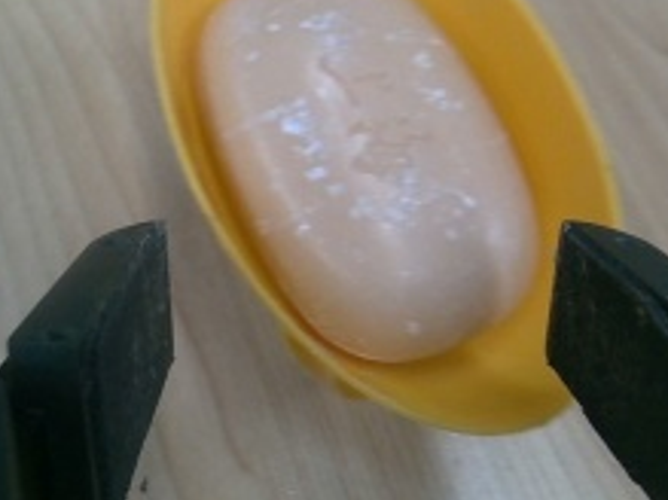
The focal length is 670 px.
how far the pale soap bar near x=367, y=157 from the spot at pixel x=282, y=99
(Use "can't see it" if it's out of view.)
0.8 inches.

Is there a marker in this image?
No.

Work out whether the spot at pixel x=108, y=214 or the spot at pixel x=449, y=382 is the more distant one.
The spot at pixel x=108, y=214.

